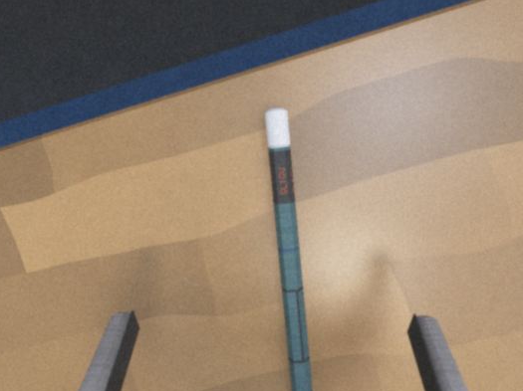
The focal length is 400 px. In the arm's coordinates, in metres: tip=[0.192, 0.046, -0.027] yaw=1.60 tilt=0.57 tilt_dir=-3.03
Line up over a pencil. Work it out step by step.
Pencil: at (290, 269)
Where the gripper would land: (277, 283)
Gap right in the image ≈ 0.005 m
Gap up in the image ≈ 0.009 m
Image right, in the arm's axes = (cos(yaw), sin(yaw)) = (cos(1.60), sin(1.60)) = (-0.029, 1.000)
Image up, in the arm's axes = (-sin(yaw), cos(yaw)) = (-1.000, -0.029)
Move = gap right · image right + gap up · image up = 0.005 · (-0.029, 1.000) + 0.009 · (-1.000, -0.029) = (-0.009, 0.005) m
Goal = tip + move = (0.192, 0.046) + (-0.009, 0.005) = (0.183, 0.051) m
Distance to move = √((-0.009)² + 0.005²) = 0.010 m
Lined up to begin with (within 0.02 m)? 0.010 < 0.02, so yes
